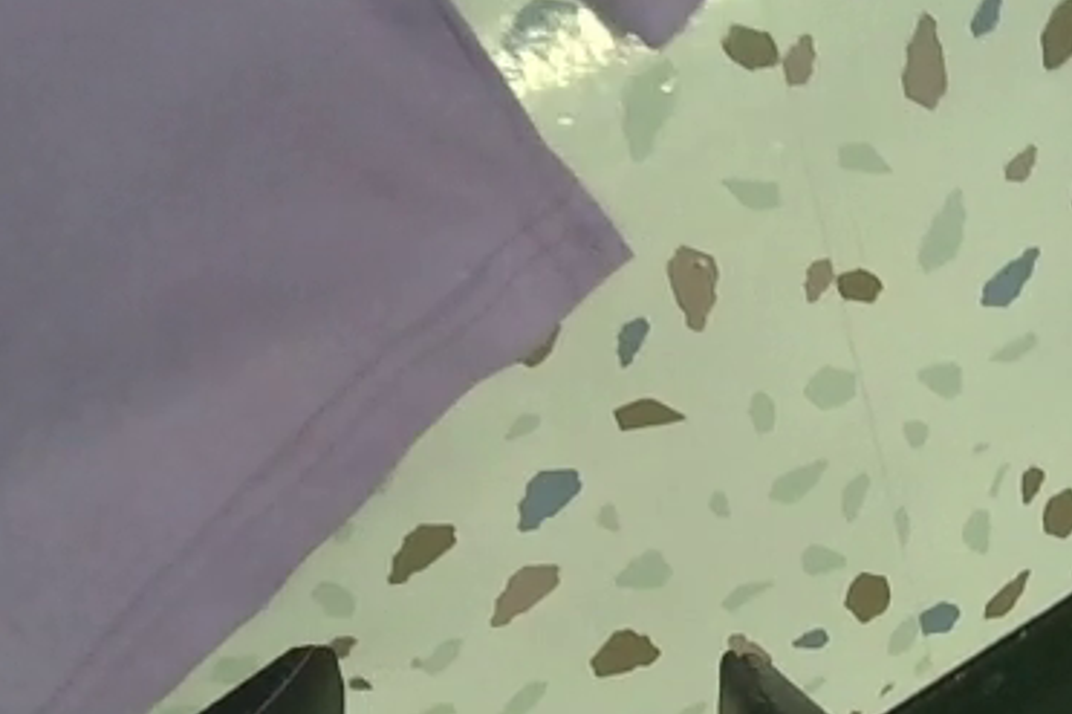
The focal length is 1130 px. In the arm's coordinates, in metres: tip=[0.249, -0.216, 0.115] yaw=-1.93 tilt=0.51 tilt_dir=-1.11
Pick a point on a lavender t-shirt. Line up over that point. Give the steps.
Lavender t-shirt: at (96, 183)
Going straight down, the gripper lands at: (361, 378)
Error right in the image ≈ -0.044 m
Error up in the image ≈ 0.044 m
Image right, in the arm's axes = (cos(yaw), sin(yaw)) = (cos(-1.93), sin(-1.93)) = (-0.352, -0.936)
Image up, in the arm's axes = (-sin(yaw), cos(yaw)) = (0.936, -0.352)
Move = error right × image right + error up × image up = -0.044 × (-0.352, -0.936) + 0.044 × (0.936, -0.352) = (0.057, 0.026) m
Goal = tip + move = (0.249, -0.216) + (0.057, 0.026) = (0.306, -0.190) m
Distance to move = √(0.057² + 0.026²) = 0.063 m
Lined up to begin with (within 0.02 m)? 0.063 ≥ 0.02, so no
